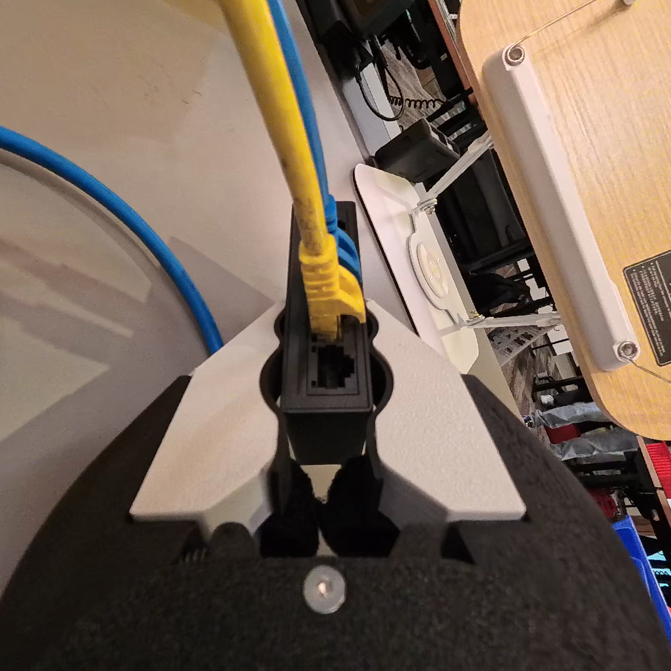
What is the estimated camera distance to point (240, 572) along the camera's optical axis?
51 millimetres

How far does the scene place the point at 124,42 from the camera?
164 mm

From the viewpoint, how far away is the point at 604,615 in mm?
50

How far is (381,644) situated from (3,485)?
0.321 ft

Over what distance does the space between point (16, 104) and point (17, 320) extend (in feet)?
0.248

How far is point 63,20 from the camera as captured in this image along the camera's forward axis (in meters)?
0.143

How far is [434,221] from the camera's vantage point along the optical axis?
490 mm

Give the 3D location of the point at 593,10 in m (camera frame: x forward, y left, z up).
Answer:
(0.236, -0.164, 0.206)

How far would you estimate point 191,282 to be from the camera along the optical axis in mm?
139

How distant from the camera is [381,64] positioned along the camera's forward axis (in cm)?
44.0

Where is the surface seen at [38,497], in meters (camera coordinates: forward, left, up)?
(0.092, 0.077, -0.042)

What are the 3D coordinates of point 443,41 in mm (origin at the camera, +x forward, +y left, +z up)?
(1979, -574, 1569)

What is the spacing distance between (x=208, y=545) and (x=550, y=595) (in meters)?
0.056

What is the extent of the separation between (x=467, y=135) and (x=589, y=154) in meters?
1.449

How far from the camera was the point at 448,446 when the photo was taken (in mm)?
74

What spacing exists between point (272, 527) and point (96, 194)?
5.39 inches

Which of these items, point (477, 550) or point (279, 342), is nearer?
point (477, 550)

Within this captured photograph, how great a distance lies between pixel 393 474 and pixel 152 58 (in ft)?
0.709

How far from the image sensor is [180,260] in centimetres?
15.0
